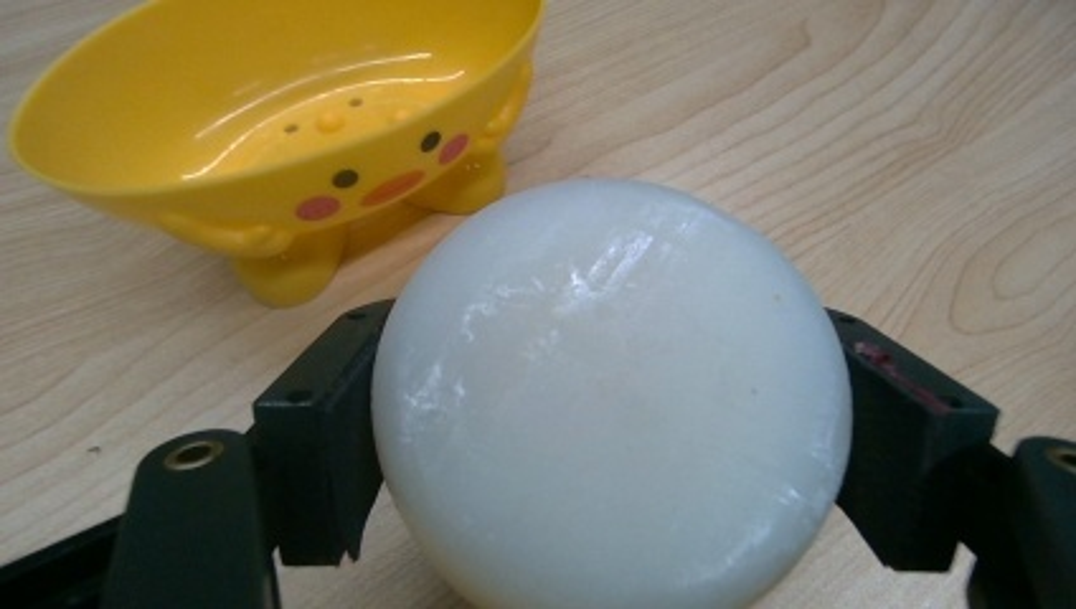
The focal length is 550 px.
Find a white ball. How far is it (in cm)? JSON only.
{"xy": [615, 402], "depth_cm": 6.1}
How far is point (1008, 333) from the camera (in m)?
0.164
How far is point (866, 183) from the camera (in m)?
0.192
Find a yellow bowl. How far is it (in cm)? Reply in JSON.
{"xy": [239, 120], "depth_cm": 16.0}
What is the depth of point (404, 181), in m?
0.132
